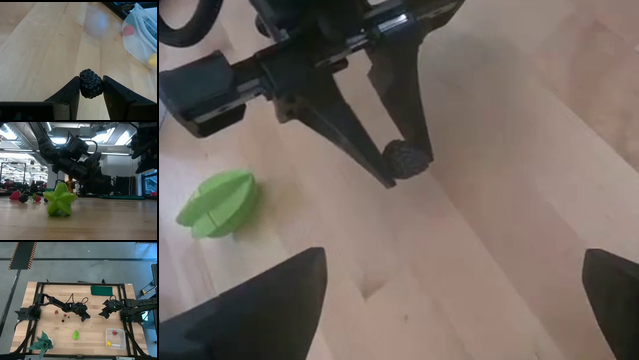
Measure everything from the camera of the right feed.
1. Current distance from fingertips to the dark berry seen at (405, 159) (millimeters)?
123
